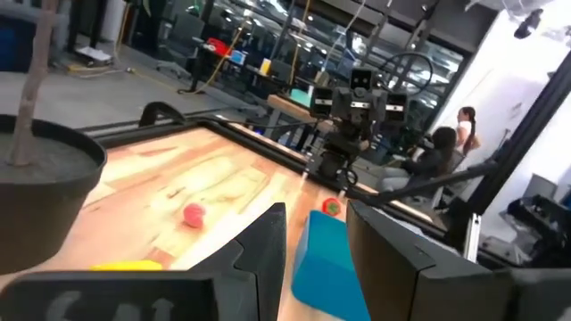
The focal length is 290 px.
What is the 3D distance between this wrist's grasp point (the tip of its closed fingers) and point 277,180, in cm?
55.9

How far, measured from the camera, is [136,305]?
1.43 inches

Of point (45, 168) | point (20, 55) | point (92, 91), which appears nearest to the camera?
point (45, 168)

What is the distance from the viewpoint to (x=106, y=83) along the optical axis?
329.2 cm

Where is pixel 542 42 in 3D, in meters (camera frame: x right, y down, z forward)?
(3.011, -1.438, 3.399)

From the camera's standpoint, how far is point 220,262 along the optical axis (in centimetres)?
6.1

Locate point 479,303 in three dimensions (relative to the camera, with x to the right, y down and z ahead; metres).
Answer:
(0.028, 0.020, 0.042)

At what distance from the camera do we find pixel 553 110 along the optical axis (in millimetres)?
635

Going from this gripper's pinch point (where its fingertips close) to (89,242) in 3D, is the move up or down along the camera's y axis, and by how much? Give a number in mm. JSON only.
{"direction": "down", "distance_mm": 65}

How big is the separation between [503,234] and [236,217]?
12.847 feet

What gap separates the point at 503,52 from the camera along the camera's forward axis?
358.2 centimetres

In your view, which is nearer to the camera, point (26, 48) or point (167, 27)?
point (26, 48)

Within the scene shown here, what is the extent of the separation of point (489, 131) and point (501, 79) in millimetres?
655

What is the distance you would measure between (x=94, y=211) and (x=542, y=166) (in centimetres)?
429.4

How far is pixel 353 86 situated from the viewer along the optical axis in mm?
602

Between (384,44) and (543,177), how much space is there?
2.564 m

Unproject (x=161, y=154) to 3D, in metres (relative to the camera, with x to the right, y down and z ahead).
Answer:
(-0.239, -0.016, 0.545)

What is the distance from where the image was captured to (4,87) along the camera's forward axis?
2225 millimetres

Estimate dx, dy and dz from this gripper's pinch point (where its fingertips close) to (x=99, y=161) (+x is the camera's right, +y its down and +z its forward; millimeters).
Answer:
(-191, -20, 164)

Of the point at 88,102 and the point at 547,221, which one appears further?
the point at 88,102

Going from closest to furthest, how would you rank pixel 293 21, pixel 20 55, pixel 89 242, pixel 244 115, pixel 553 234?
1. pixel 89 242
2. pixel 553 234
3. pixel 20 55
4. pixel 244 115
5. pixel 293 21

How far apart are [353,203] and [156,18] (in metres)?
5.406

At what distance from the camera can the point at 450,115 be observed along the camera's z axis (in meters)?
3.894

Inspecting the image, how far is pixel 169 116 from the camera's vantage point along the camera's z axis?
26.66 inches

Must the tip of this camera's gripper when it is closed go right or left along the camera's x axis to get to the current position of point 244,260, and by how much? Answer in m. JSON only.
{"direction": "left", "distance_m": 0.020}

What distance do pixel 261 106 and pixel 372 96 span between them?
332.9 cm

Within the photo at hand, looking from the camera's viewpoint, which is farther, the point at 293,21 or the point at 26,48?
the point at 293,21
